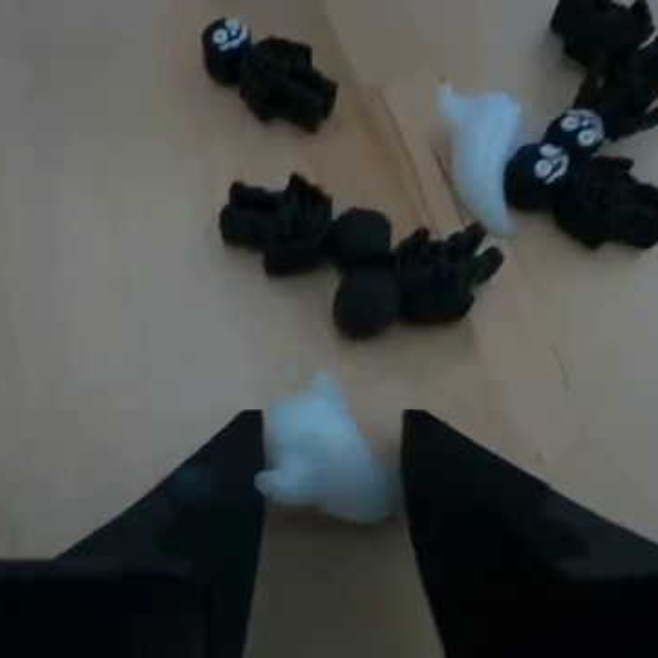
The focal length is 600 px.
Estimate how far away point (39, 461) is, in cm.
9.9
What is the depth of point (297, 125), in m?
0.14
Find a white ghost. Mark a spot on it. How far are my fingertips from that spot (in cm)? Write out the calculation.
Where the fingertips would meet: at (333, 432), depth ~ 10.9 cm
White ghost: at (328, 474), depth ~ 9.2 cm
Forward = object depth - fingertip depth = 9.2 - 10.9 = -1.7 cm
Right of the fingertips ~ -0.2 cm
Down from the fingertips ~ 0.4 cm
Distance = sqrt(forward**2 + right**2 + down**2) = sqrt((-1.7)**2 + (-0.2)**2 + 0.4**2) = 1.8 cm
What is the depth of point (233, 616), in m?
0.07
